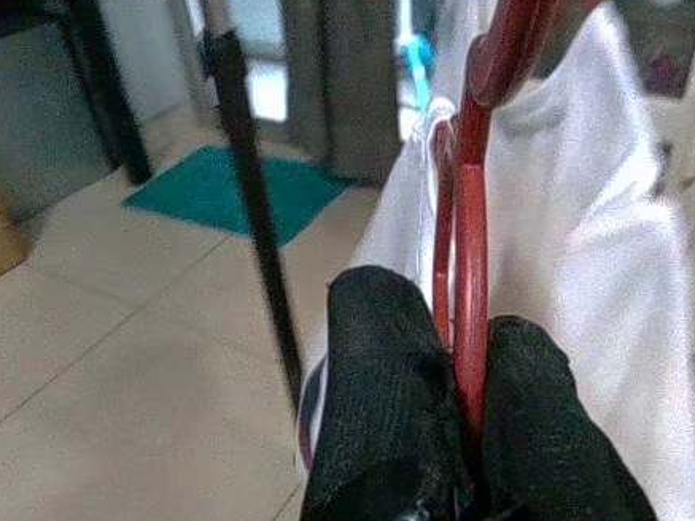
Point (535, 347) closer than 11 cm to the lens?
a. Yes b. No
a. Yes
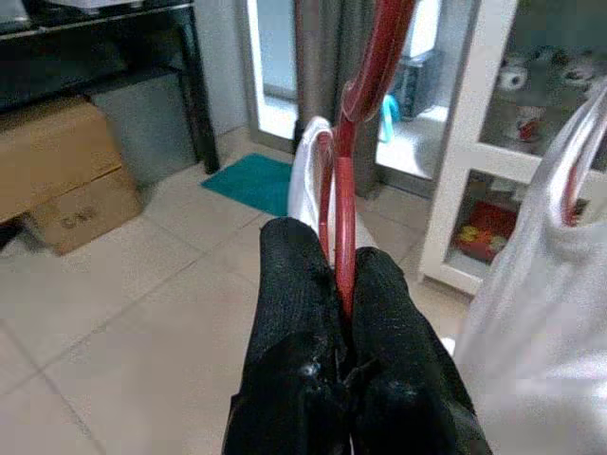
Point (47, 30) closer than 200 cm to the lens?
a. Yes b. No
a. Yes
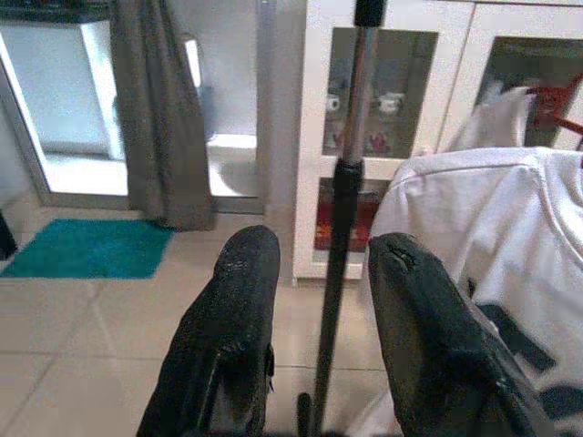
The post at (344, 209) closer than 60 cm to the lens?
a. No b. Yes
b. Yes
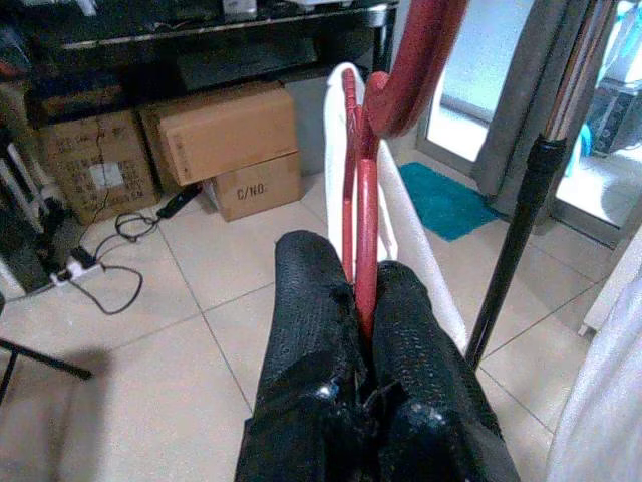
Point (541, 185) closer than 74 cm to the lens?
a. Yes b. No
a. Yes
